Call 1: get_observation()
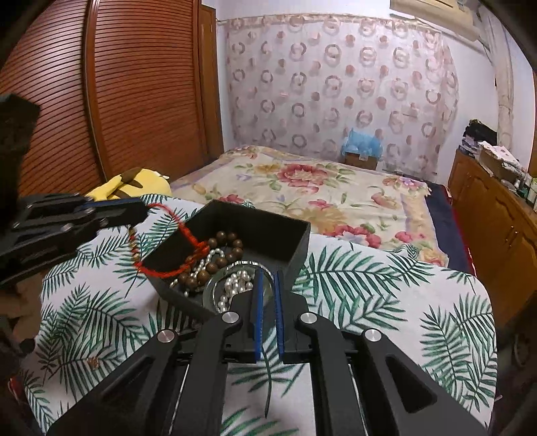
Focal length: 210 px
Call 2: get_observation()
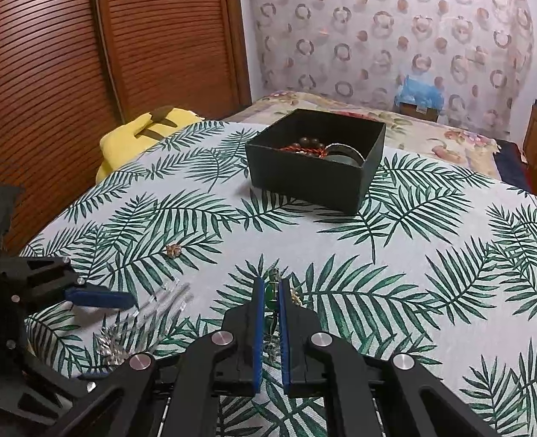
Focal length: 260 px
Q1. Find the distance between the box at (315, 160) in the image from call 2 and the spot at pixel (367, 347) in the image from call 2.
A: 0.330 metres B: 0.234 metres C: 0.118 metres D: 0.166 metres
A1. D

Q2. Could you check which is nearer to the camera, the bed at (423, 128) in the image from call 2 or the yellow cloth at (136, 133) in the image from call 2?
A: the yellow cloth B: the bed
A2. A

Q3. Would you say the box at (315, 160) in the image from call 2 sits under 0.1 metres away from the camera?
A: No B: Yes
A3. A

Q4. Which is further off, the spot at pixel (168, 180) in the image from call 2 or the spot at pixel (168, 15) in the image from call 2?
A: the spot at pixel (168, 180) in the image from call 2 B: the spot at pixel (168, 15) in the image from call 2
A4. B

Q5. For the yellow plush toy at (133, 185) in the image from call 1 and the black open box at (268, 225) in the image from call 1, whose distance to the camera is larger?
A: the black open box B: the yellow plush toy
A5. B

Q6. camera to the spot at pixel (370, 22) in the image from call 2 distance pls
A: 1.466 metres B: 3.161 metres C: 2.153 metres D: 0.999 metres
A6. A

